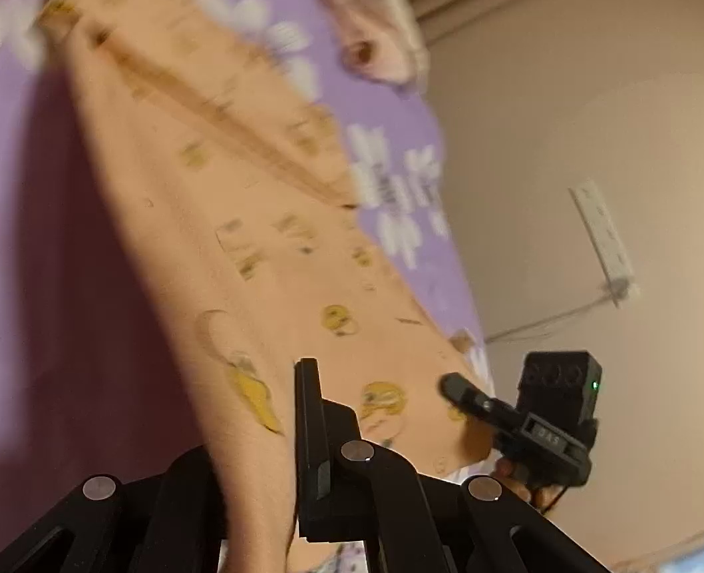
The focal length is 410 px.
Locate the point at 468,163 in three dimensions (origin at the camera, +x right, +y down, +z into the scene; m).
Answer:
(0.424, -0.427, 1.376)

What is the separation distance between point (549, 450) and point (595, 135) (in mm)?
1317

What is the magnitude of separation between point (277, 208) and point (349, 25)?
18.45 inches

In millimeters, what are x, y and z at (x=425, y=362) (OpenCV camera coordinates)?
(54, 55, 293)

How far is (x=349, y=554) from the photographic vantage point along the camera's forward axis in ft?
0.83

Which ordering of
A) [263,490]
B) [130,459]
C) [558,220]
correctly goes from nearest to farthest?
[263,490] → [130,459] → [558,220]

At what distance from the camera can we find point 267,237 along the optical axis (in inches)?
11.59

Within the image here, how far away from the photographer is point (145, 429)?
0.16 meters

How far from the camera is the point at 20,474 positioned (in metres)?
0.10

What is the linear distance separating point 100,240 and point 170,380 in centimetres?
7.6

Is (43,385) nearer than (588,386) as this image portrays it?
Yes

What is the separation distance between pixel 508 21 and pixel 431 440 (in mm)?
1743

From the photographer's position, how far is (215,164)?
10.69 inches

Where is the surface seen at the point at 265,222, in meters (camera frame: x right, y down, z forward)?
(-0.065, -0.048, 0.303)

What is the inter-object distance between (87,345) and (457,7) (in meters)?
1.79

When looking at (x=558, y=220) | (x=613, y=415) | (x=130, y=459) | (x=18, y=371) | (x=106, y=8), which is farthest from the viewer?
(x=558, y=220)

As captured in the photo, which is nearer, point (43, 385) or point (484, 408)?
point (43, 385)

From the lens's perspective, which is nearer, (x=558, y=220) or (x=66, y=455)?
(x=66, y=455)

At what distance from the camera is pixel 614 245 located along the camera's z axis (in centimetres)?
111.0

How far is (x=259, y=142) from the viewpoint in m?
0.33

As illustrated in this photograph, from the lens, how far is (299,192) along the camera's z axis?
369mm

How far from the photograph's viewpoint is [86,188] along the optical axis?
0.17 meters

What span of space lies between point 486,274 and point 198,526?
1.32 meters
